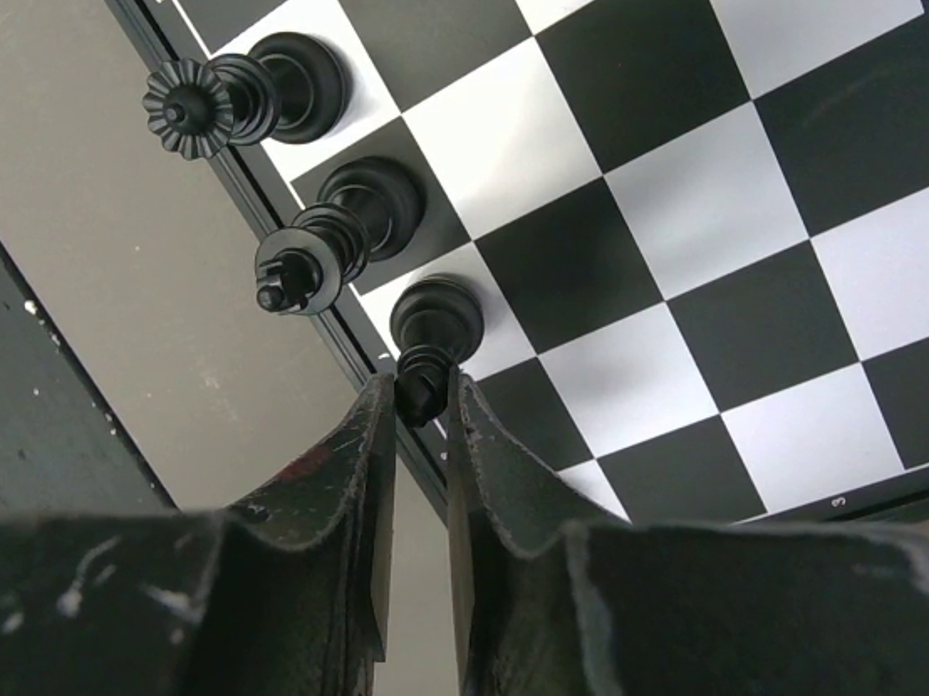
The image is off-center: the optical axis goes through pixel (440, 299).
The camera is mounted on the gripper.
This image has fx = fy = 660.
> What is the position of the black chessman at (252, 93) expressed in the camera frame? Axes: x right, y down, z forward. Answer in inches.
-1.4, -1.5, 4.9
